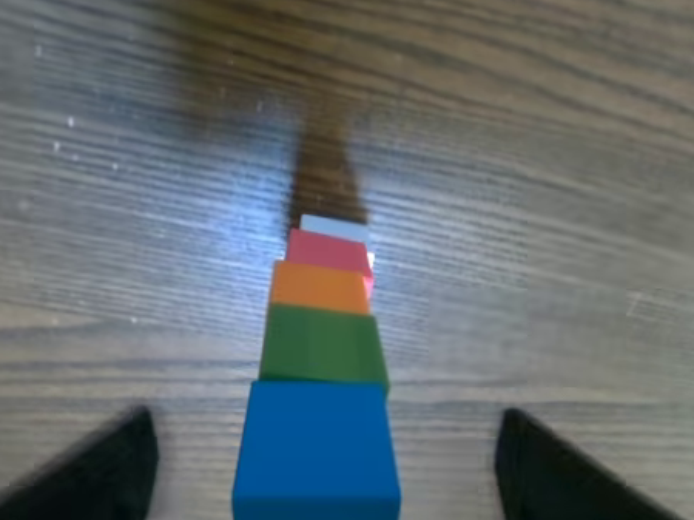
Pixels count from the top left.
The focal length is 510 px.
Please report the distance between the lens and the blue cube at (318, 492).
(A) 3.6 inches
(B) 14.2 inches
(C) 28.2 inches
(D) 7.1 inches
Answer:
(A) 3.6 inches
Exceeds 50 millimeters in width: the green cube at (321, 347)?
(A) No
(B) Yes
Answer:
(A) No
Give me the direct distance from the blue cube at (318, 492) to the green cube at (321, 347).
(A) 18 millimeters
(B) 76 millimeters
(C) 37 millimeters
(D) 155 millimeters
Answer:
(C) 37 millimeters
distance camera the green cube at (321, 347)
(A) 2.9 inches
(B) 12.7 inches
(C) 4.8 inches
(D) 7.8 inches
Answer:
(C) 4.8 inches
